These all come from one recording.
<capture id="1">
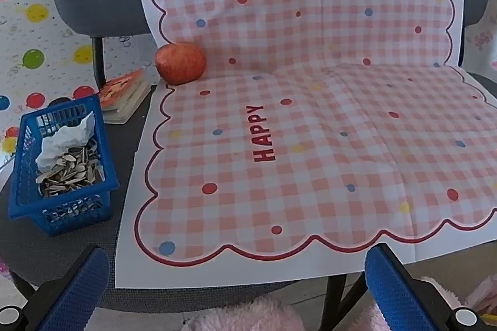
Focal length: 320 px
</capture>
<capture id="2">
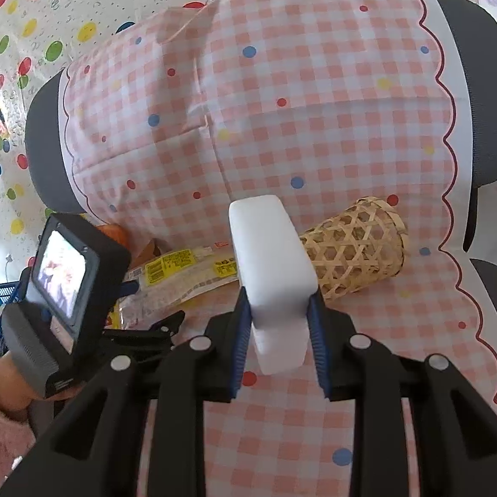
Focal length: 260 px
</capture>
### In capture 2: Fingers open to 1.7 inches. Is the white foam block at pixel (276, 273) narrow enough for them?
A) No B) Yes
B) Yes

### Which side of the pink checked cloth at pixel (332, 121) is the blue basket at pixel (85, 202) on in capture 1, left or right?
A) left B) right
A) left

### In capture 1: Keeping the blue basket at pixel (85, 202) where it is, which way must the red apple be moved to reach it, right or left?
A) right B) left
B) left

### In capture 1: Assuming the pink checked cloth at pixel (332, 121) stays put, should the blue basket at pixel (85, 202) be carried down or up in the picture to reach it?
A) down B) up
B) up

